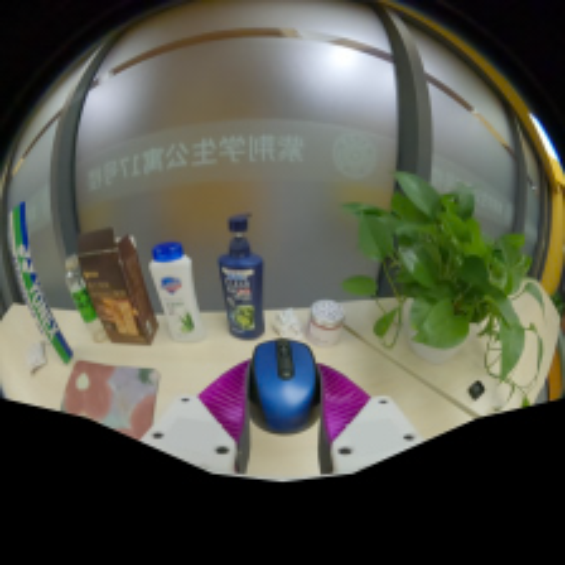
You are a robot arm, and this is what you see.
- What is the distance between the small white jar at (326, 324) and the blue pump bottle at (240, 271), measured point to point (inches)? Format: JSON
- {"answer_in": 7.2}
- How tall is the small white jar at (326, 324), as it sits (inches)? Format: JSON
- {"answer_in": 2.8}
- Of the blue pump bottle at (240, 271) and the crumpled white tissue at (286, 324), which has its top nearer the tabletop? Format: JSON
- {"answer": "crumpled white tissue"}
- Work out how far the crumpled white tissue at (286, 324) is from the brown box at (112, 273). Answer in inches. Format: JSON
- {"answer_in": 14.0}
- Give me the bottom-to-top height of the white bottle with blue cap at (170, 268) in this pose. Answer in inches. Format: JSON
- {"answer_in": 7.9}
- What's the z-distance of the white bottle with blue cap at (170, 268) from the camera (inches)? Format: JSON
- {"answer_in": 13.2}
